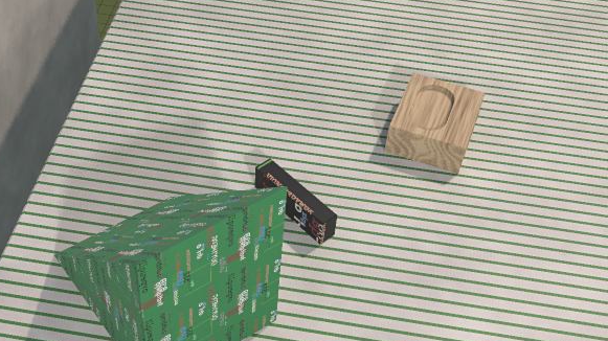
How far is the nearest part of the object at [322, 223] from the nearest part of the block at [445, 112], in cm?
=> 9 centimetres
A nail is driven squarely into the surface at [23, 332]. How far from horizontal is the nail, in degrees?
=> 90°
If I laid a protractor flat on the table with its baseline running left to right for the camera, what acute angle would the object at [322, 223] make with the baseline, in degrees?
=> 47°
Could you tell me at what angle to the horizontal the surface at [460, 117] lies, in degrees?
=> 0°
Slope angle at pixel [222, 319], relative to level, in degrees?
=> 90°
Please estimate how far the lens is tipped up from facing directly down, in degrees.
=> 43°
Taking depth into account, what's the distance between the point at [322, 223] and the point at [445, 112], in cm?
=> 15 centimetres
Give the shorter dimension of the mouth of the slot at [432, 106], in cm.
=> 3 centimetres
